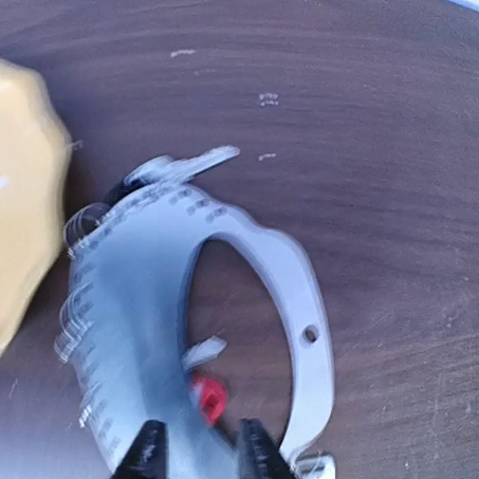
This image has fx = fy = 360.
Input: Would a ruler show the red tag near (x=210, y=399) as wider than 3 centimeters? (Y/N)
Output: N.
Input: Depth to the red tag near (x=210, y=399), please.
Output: 0.164 meters.
